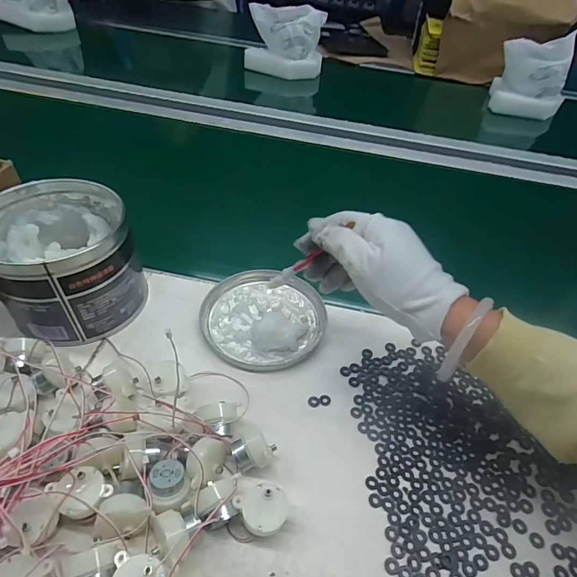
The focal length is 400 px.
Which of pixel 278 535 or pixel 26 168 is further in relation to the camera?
pixel 26 168

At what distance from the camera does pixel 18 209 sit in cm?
39.5

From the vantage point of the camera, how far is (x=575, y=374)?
0.246 meters

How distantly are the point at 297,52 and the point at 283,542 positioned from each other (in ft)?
3.153

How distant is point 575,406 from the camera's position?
0.812 ft

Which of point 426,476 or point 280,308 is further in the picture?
point 280,308

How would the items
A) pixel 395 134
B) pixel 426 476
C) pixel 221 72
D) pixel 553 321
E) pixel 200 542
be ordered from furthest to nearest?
pixel 221 72, pixel 553 321, pixel 395 134, pixel 426 476, pixel 200 542

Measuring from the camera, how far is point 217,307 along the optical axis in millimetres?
428

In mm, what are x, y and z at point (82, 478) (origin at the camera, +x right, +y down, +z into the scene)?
(-144, 134, 273)

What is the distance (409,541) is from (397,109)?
1.077m

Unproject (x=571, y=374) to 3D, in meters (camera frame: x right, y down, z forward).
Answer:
(0.183, 0.056, 0.247)

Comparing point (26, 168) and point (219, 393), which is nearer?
point (219, 393)

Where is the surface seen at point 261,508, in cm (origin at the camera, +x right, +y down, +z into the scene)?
(-1.8, 15.5, 26.8)

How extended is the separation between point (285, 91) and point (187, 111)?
0.292 metres

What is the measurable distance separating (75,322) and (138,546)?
7.87 inches

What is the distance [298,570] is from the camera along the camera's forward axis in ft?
0.862

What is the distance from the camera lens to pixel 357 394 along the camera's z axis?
364 millimetres

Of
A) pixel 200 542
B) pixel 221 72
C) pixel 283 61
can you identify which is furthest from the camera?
pixel 221 72

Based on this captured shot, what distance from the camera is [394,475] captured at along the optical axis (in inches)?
12.27

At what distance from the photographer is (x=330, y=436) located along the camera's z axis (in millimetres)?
334

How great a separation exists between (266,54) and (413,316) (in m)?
0.875

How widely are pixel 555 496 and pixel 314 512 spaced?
0.651 ft

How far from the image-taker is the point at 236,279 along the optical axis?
0.455 meters
